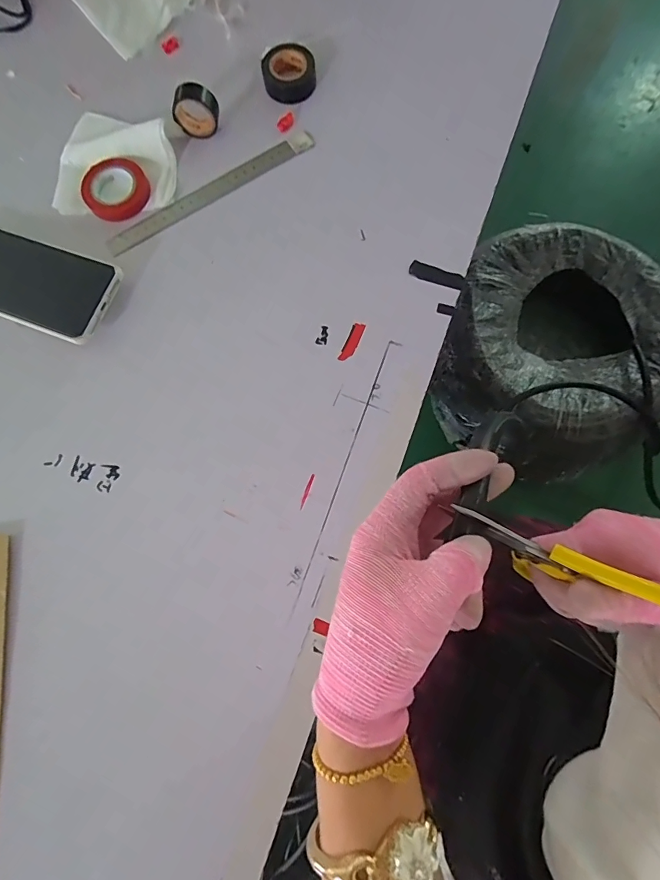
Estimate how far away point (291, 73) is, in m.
0.416
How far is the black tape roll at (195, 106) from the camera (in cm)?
40.8
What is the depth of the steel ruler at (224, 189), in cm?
41.0
